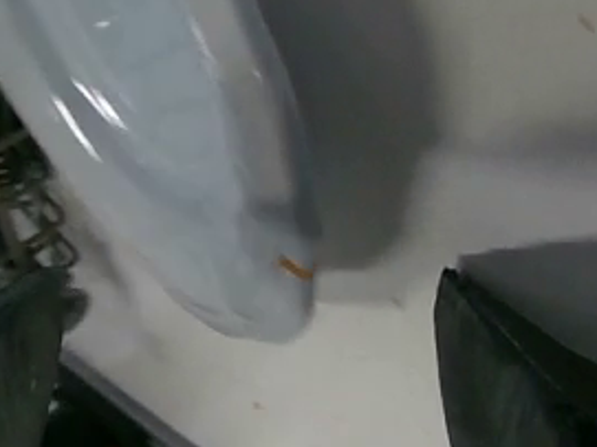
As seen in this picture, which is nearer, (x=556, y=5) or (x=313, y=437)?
(x=556, y=5)

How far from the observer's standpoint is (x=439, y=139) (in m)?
0.129

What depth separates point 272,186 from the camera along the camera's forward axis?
5.20 inches

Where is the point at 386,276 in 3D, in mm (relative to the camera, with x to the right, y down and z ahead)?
(17, 10, 168)

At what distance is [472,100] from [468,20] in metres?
0.013

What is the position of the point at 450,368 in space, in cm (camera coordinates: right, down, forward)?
(2.3, 2.2, 13.6)

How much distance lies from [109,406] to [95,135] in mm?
362

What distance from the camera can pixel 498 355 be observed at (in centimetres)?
10.8

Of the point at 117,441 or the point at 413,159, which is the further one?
the point at 117,441

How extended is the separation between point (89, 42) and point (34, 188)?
0.135 meters

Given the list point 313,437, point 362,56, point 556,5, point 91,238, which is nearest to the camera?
point 556,5

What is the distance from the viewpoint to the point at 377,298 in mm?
176

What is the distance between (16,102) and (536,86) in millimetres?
168

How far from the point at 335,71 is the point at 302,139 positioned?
2.0 cm

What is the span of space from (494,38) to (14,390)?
8.1 centimetres

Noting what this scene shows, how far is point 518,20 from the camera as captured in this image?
0.341ft

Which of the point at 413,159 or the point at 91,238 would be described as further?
the point at 91,238

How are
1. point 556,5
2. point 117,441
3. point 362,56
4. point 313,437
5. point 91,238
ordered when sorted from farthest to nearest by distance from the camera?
point 117,441
point 91,238
point 313,437
point 362,56
point 556,5

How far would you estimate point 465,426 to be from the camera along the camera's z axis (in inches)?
4.93

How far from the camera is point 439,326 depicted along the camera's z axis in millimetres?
144

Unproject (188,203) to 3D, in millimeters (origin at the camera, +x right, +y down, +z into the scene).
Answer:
(-25, -5, 200)

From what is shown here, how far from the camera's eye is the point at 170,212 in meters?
0.206

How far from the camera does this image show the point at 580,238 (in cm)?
11.8
